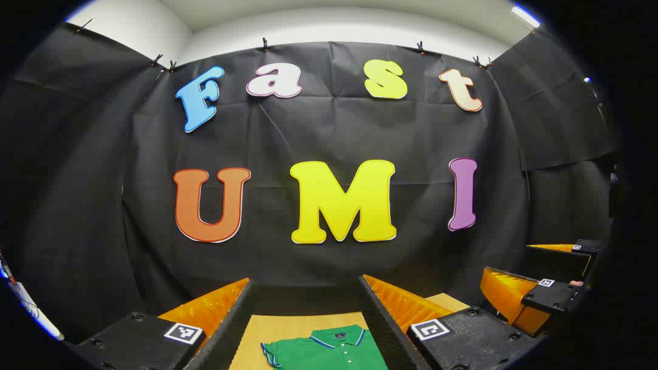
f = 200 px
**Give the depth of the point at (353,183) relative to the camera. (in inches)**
Its depth is about 23.1 inches.

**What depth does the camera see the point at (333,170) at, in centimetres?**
Somewhere near 58.9 centimetres.

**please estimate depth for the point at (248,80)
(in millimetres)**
601 millimetres or so.

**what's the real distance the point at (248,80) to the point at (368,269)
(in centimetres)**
87.5 centimetres or so.

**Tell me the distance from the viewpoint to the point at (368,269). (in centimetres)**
Its depth is about 57.0 centimetres.

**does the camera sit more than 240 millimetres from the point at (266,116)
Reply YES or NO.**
YES

